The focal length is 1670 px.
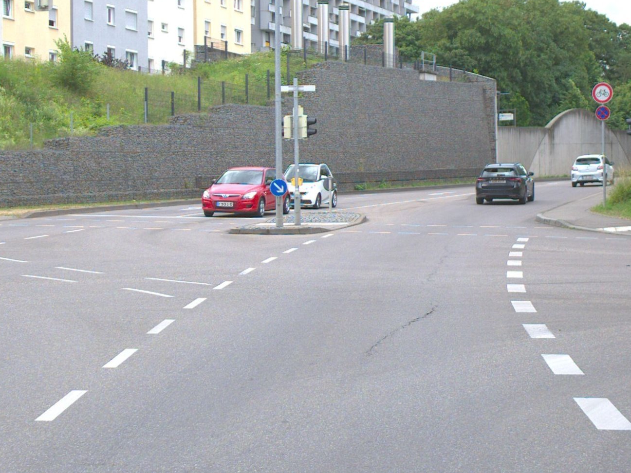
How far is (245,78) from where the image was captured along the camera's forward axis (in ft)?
253

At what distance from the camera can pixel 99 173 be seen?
56845 millimetres

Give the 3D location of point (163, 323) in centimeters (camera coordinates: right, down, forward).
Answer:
(-164, 93, 1790)

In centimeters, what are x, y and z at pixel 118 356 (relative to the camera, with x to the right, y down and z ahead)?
(-174, 106, 1471)

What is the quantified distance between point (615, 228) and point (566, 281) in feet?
57.2

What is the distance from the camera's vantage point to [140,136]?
2371 inches

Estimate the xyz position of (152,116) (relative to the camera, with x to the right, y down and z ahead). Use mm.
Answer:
(-6314, -4608, 64308)

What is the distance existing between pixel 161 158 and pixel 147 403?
50.2m

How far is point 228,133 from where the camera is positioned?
221ft

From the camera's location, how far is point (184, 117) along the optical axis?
65705mm

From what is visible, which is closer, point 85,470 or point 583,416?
point 85,470

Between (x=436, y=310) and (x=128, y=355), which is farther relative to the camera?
(x=436, y=310)

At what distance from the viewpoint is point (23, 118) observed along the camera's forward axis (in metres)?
57.0

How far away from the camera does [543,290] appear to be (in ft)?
75.9

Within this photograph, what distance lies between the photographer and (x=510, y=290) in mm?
23072

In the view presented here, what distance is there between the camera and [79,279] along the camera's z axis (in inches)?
950

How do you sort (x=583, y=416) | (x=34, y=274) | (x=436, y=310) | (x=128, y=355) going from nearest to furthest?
(x=583, y=416)
(x=128, y=355)
(x=436, y=310)
(x=34, y=274)

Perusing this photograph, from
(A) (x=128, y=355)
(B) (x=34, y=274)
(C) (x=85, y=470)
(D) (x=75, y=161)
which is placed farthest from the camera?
(D) (x=75, y=161)

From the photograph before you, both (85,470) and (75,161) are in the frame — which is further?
(75,161)

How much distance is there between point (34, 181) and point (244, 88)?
2340 centimetres

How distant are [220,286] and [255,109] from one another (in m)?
47.3

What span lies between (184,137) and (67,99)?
15.8 ft

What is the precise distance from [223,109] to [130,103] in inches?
220
